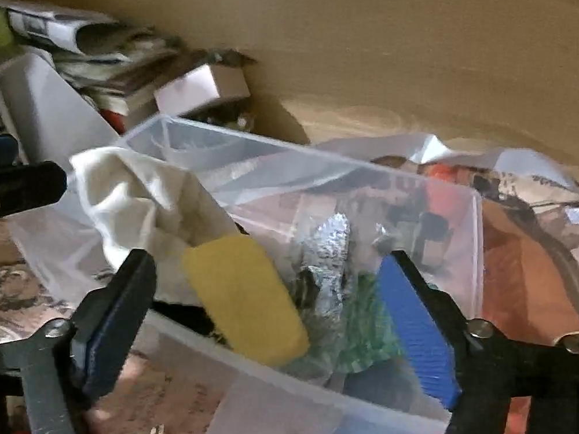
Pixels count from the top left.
required jaw opening for the yellow sponge at (244, 297):
35 millimeters.
the yellow sponge at (244, 297) z distance from camera:
147 millimeters.
distance camera to the white cloth at (138, 200):
176 millimeters.
